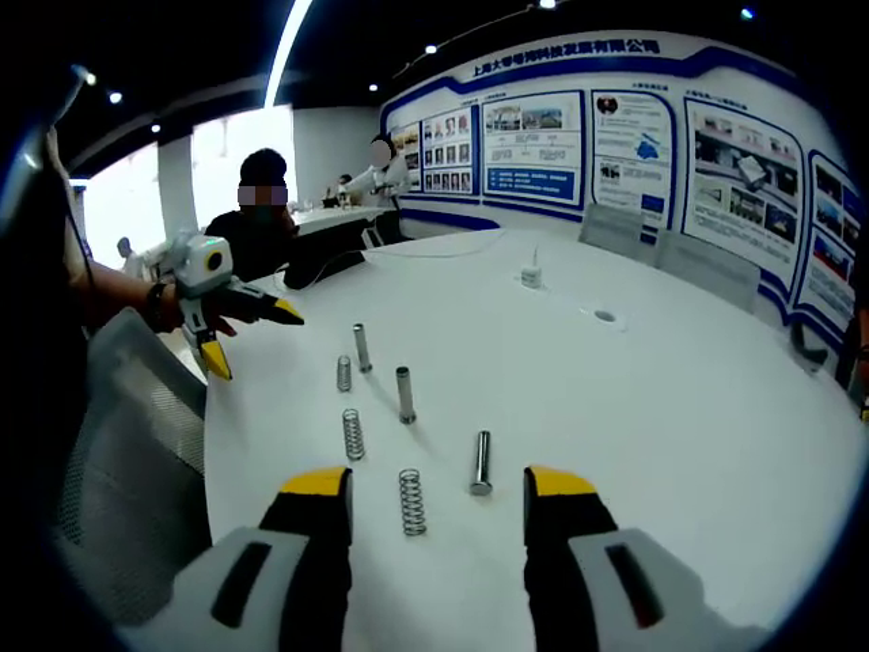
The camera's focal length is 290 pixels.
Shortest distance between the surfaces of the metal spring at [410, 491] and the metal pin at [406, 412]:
2.1 in
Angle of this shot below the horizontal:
29°
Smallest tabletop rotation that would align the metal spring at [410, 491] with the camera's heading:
8°
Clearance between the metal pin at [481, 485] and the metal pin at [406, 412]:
2.4 in
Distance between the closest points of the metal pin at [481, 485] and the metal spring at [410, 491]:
1.4 in
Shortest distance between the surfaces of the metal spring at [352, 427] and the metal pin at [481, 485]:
3.7 in
